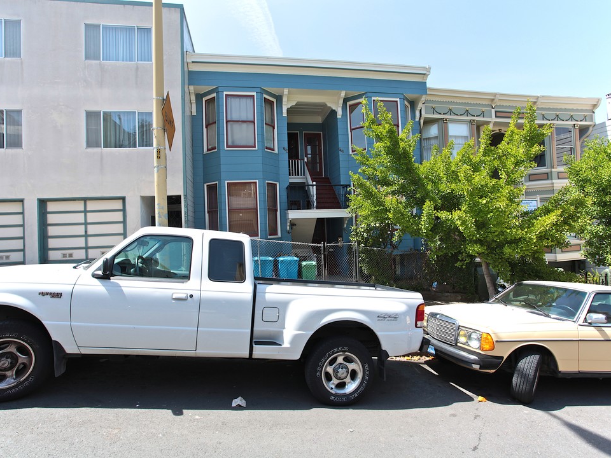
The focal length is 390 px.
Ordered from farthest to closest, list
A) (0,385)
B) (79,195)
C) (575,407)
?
(79,195)
(575,407)
(0,385)

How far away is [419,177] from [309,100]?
793 centimetres

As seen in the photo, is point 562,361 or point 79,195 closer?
point 562,361

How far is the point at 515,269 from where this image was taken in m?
9.11

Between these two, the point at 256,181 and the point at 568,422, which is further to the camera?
the point at 256,181

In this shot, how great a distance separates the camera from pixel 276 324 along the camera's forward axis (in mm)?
4336

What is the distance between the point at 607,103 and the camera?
62.8 feet

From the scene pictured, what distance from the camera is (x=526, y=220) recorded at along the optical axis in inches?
331

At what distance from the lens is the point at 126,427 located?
370 centimetres

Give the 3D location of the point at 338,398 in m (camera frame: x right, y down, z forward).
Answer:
(0.37, 1.90, 4.36)

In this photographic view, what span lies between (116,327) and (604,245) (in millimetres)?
10959

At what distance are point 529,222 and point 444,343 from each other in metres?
4.36

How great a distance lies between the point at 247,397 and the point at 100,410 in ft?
5.07

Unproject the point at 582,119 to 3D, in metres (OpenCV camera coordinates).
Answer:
(13.28, -5.23, 18.77)

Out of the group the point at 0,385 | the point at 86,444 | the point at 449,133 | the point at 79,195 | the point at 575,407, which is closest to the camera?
the point at 86,444

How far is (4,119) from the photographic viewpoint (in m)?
12.2

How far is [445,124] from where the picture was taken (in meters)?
16.7

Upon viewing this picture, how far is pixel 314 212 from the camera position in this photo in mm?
14225

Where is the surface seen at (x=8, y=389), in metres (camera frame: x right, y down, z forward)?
(-3.07, 1.66, 3.97)

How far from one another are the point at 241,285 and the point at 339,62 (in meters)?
12.5

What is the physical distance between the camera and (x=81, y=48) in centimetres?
1258

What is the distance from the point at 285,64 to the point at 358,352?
40.3 feet

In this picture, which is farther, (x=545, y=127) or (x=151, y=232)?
(x=545, y=127)
